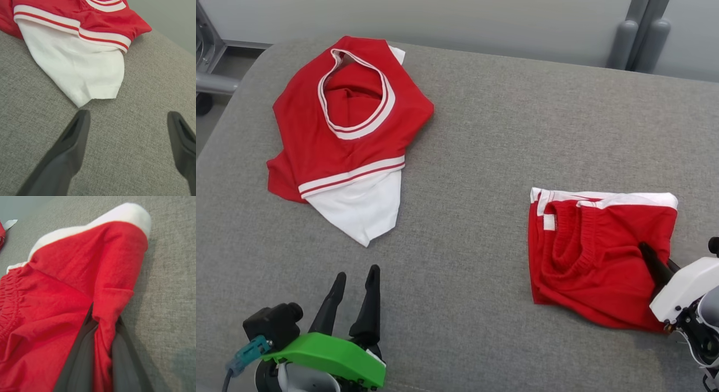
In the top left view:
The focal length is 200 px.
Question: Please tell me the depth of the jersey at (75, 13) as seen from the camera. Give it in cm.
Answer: 20.4 cm

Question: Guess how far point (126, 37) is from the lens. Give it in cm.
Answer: 23.5 cm

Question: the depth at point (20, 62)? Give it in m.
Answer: 0.184 m

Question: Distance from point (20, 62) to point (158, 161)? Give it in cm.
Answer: 15.7 cm

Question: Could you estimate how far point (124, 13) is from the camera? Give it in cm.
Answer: 26.7 cm

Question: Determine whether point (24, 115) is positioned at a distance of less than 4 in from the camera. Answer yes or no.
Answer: no

